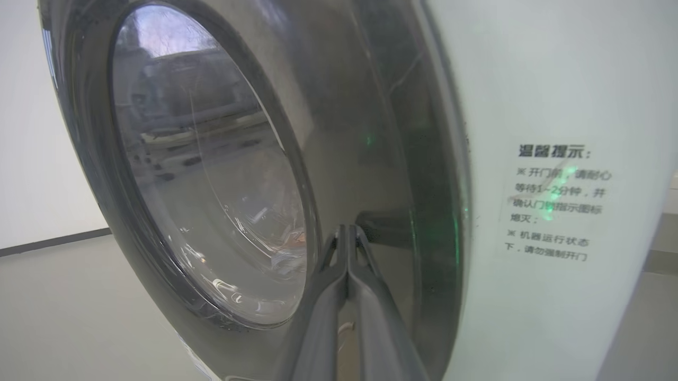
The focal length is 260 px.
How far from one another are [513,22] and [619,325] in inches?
4.60

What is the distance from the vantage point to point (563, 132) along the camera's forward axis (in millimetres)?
83

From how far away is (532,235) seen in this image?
97 millimetres

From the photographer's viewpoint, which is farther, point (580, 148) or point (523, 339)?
point (523, 339)

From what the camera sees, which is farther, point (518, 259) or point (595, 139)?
point (518, 259)

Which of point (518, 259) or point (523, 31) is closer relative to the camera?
point (523, 31)

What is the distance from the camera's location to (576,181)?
0.085 metres

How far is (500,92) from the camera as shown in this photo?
0.290ft

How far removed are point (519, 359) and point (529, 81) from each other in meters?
0.122

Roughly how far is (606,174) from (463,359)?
0.112 metres

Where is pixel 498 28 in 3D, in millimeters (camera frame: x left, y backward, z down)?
(-53, -83, -53)

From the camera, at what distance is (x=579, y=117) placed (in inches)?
3.13

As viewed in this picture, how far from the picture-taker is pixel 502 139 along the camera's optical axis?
93 millimetres

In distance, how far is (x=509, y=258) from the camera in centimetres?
10.5

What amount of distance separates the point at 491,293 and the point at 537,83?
0.286 feet

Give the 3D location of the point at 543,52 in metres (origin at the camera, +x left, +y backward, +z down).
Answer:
(-0.065, -0.079, -0.043)

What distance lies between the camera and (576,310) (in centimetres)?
9.7

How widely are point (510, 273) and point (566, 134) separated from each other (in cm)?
5.8

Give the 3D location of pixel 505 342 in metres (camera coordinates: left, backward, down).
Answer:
(-0.078, -0.118, 0.071)

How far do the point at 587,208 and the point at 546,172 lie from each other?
18mm

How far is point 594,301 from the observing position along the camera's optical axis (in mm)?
93
